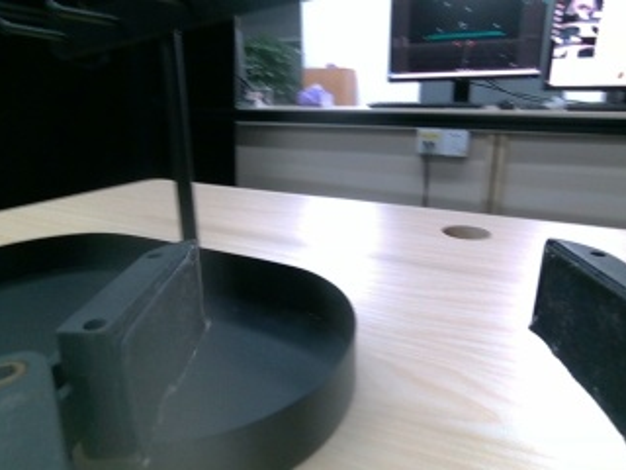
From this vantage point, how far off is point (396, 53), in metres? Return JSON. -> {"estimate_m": 1.734}
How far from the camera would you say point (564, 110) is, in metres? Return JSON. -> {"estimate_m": 1.253}
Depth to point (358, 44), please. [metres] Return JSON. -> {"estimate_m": 2.448}
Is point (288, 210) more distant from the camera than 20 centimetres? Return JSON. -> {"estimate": true}
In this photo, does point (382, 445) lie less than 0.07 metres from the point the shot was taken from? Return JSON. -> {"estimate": false}
